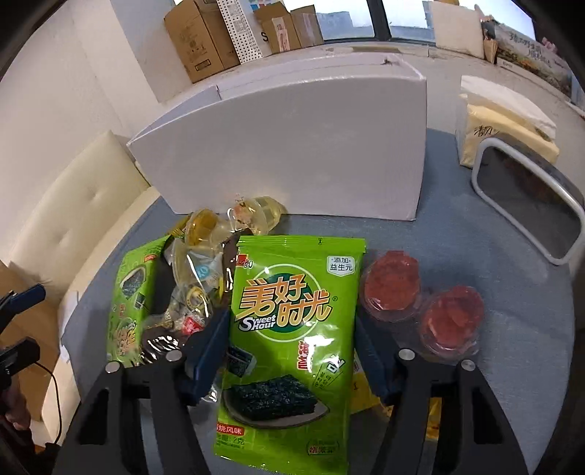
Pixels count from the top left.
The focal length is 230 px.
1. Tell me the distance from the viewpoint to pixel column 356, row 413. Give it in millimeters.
The camera is separated from pixel column 356, row 413 by 102 millimetres.
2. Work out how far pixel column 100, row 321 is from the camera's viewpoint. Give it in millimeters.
Seen from the camera, pixel column 100, row 321 lies at a depth of 195 millimetres.
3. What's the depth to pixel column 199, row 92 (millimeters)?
The image puts pixel column 199, row 92 at a depth of 265 millimetres.
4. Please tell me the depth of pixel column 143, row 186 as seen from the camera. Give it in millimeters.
Looking through the camera, pixel column 143, row 186 is about 1071 millimetres away.
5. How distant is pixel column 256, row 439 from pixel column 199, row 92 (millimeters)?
The actual distance between pixel column 199, row 92 and pixel column 256, row 439 is close to 407 millimetres.
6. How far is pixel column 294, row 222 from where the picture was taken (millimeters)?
The distance from the camera to pixel column 294, row 222 is 204 millimetres.
